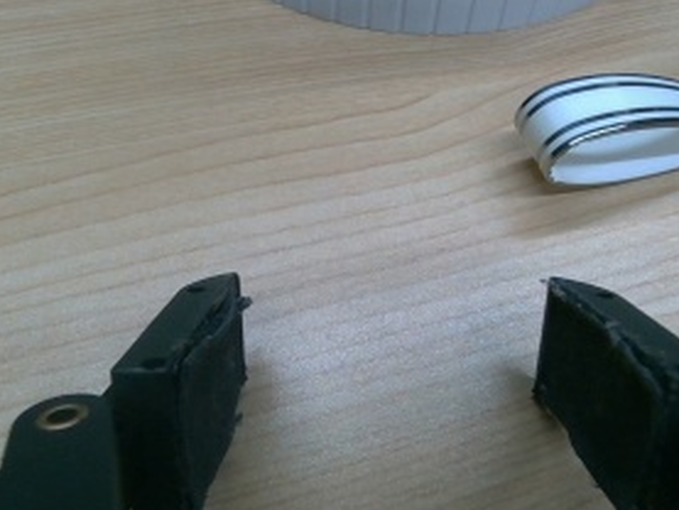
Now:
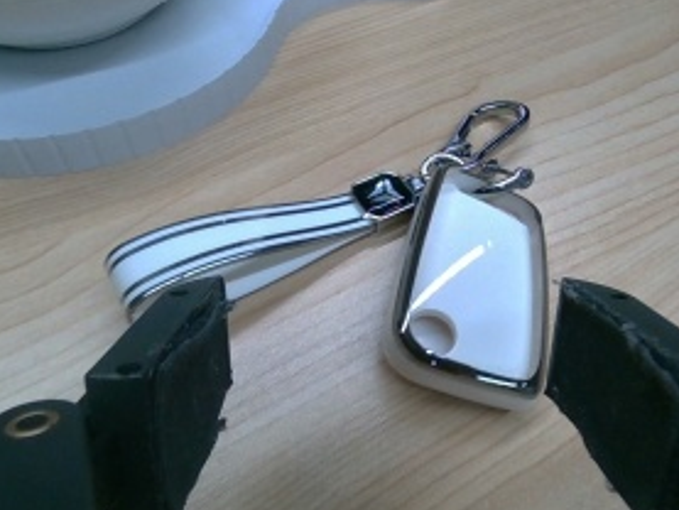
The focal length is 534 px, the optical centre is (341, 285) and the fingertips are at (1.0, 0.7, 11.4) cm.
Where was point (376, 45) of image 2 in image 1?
out of view
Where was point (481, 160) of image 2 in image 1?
out of view
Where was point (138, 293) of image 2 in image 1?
[564, 139]
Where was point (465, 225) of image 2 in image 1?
out of view
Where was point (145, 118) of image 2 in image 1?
out of view
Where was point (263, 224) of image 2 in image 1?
out of view
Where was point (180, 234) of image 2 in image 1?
[610, 85]
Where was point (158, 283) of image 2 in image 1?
[588, 130]
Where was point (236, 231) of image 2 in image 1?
[664, 96]
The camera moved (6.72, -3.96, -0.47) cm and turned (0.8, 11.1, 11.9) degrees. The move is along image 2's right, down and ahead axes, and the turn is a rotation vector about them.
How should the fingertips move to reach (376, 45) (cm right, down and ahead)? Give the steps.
Match in image 1: out of view, so can't triangulate
Depth ≈ 21.4 cm
Right of the camera = (x - centre x) · depth / focal length = (376 - 341) · 21.4 / 534 = 1.4 cm
Down from the camera = (y - centre y) · depth / focal length = (45 - 285) · 21.4 / 534 = -9.6 cm
Offset = (right, down, depth) - fingertips = (1.4, -9.6, 21.4) - (1.0, 0.7, 11.4) = (0.4, -10.3, 10.0) cm
Between the fingers? no
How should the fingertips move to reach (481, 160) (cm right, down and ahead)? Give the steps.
Match in image 1: out of view, so can't triangulate
Depth ≈ 17.3 cm
Right of the camera = (x - centre x) · depth / focal length = (481 - 341) · 17.3 / 534 = 4.5 cm
Down from the camera = (y - centre y) · depth / focal length = (160 - 285) · 17.3 / 534 = -4.0 cm
Offset = (right, down, depth) - fingertips = (4.5, -4.0, 17.3) - (1.0, 0.7, 11.4) = (3.5, -4.7, 5.9) cm
Between the fingers? no
